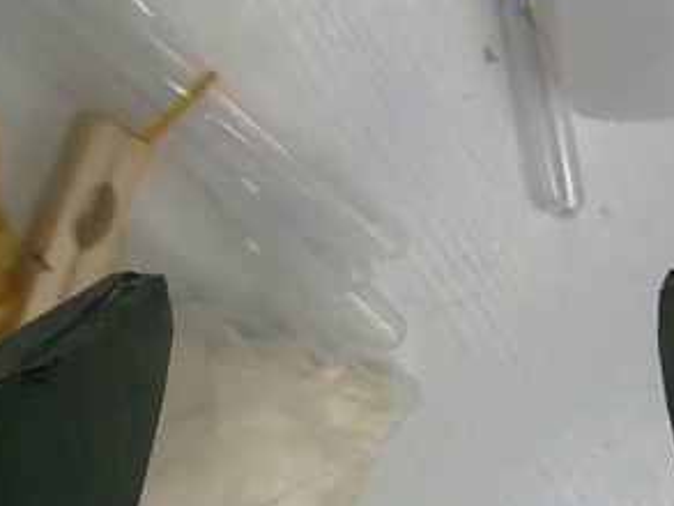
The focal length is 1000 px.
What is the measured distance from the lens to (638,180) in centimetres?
29.5

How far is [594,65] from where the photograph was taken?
244 mm

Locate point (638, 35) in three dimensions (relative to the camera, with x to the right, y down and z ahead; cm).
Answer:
(7.4, -5.3, 23.5)

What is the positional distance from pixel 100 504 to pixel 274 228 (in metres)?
0.156

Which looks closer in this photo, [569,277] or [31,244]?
[31,244]

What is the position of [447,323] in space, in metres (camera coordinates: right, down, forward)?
(0.033, 0.020, 0.294)

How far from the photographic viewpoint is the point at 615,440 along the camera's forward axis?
1.036 ft

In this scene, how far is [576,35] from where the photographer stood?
0.246m

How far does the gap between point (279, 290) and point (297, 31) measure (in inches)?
2.81

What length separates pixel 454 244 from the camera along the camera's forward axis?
28.8 centimetres

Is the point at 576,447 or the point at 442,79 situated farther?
the point at 576,447

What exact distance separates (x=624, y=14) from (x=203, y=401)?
0.147 m

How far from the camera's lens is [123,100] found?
0.850 feet

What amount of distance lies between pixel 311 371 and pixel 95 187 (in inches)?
3.12

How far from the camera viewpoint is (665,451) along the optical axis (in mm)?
321

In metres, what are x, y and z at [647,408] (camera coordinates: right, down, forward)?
(0.100, 0.049, 0.315)

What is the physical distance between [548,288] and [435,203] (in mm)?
45

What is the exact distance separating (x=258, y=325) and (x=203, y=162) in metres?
0.048

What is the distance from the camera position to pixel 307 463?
0.917 ft

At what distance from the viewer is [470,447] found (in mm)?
306
